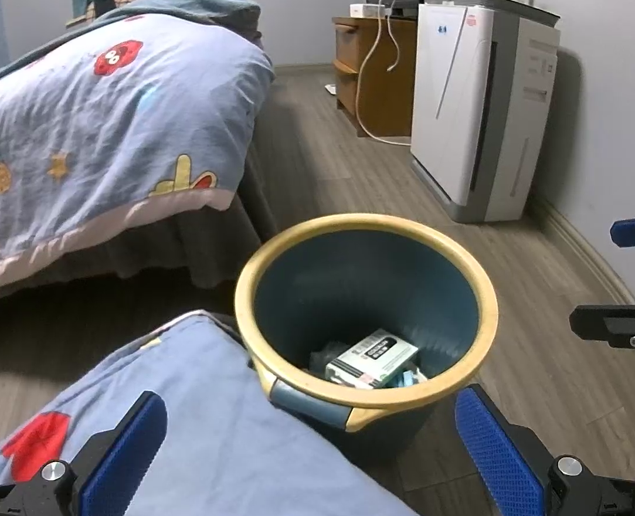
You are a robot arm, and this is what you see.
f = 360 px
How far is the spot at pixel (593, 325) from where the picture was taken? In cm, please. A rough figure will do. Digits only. 13
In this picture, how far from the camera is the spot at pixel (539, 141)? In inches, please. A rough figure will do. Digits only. 31
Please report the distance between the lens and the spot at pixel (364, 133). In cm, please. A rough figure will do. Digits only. 142
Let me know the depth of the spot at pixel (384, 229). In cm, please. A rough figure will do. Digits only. 44
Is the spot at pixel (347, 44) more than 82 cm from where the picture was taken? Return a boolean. true
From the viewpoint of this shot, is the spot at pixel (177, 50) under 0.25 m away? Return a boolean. false
